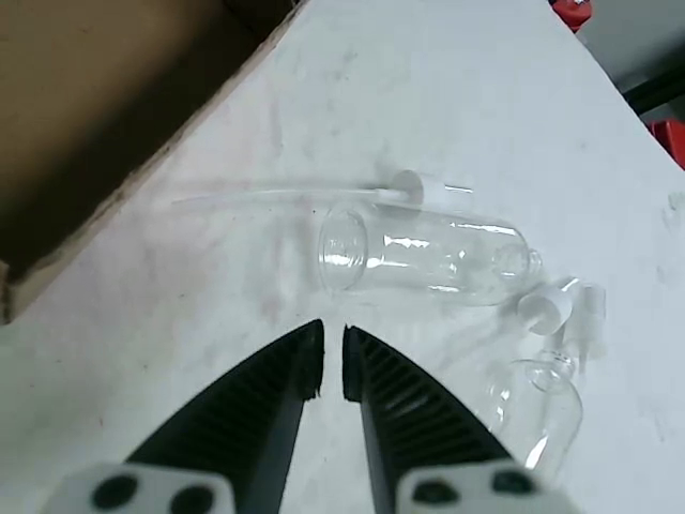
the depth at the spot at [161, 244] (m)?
I'd say 0.166 metres.
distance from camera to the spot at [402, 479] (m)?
Maybe 0.079 metres.
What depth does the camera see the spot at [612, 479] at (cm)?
It's about 27.4 centimetres away.
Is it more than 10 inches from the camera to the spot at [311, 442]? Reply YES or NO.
NO.
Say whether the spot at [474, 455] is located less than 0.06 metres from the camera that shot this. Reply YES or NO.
NO.
